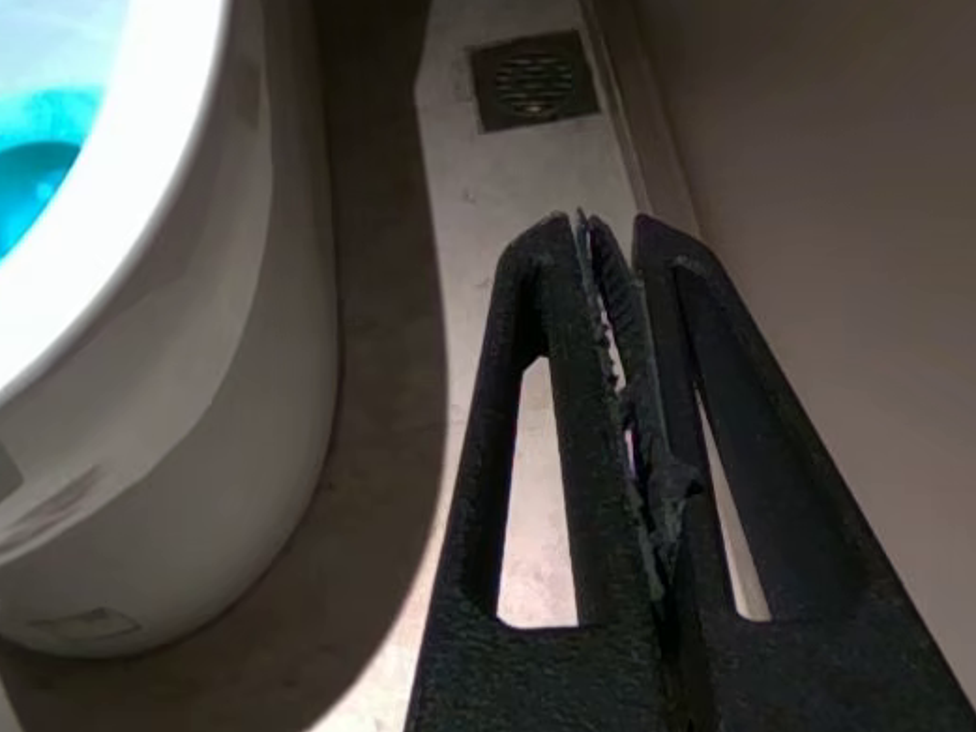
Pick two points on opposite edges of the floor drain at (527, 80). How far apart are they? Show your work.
True size ≈ 9.8 cm
Edge pixels: (477, 91), (587, 69)
Size in the image = √((587 - 477)² + (91 - 69)²) = 112 px
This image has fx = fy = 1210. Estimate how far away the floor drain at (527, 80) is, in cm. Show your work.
Depth = focal length · true size / size in the image = 1210 · 9.8 / 112 = 105.9 cm
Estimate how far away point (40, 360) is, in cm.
43.0
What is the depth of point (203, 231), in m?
0.494
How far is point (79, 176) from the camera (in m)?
0.474
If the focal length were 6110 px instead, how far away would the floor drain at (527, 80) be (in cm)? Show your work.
Depth = focal length · true size / size in the image = 6110 · 9.8 / 112 = 534.6 cm
